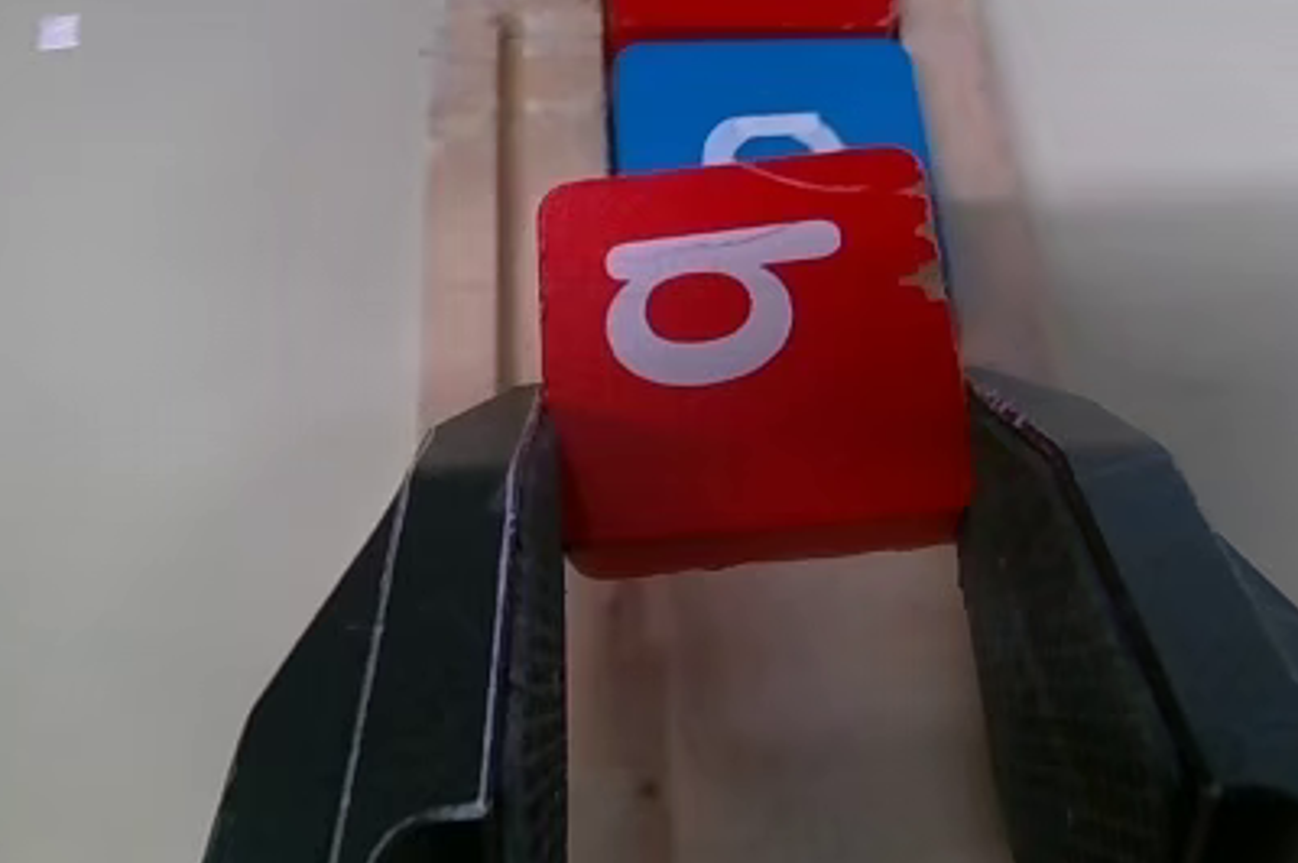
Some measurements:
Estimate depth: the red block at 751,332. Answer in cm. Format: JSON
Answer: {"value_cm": 10}
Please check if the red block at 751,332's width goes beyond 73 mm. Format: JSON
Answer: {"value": false}
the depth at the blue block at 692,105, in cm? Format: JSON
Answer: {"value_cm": 13}
